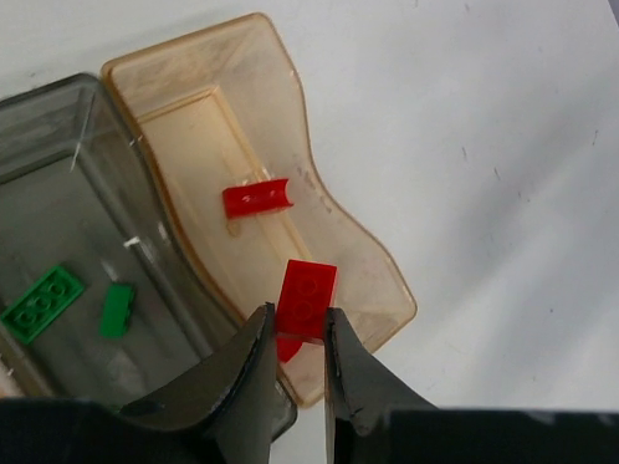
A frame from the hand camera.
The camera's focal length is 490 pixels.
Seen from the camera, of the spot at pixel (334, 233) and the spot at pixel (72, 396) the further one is the spot at pixel (334, 233).
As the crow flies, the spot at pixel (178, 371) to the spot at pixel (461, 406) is 20.1 cm.
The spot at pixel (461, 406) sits 33.1 cm from the camera.
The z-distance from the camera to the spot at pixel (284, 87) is 23.5 cm.
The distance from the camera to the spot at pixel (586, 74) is 46.2 cm.
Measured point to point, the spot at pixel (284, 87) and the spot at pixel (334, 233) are 7.7 cm apart.
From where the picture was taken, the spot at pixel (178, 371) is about 24.3 cm away.
